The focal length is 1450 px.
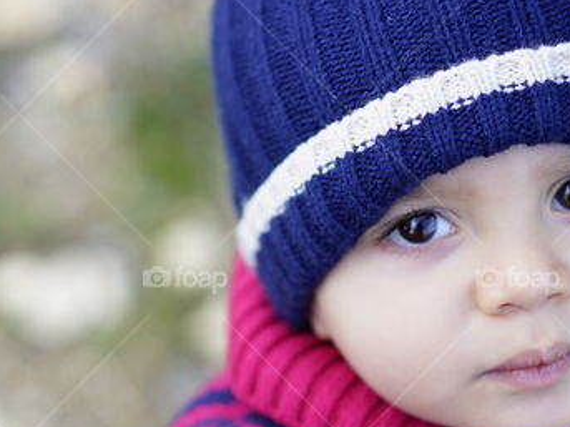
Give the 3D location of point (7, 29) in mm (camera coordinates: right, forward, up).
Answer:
(-464, 2421, 309)

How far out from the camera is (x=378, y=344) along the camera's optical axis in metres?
1.06

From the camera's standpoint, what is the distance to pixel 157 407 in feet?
6.73

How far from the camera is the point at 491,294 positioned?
102cm

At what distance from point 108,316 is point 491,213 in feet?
3.80

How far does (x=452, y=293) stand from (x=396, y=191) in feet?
0.27

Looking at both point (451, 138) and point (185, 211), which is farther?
point (185, 211)

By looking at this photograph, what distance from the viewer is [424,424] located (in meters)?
1.10

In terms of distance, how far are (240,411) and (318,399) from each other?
0.25 ft

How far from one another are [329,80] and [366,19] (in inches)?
2.0

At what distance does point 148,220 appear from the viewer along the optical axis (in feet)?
7.19

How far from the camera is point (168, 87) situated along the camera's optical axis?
2.32m

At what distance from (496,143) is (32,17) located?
1547mm

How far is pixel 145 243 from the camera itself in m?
2.18

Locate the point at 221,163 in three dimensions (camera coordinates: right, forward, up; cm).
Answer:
(-10, 221, 8)

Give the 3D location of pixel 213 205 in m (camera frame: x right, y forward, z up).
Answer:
(-0.11, 2.19, 0.01)

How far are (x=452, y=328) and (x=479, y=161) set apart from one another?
4.7 inches

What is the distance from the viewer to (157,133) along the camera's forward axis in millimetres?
2279

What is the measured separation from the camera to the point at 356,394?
1.10 metres

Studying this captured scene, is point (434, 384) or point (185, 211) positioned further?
point (185, 211)
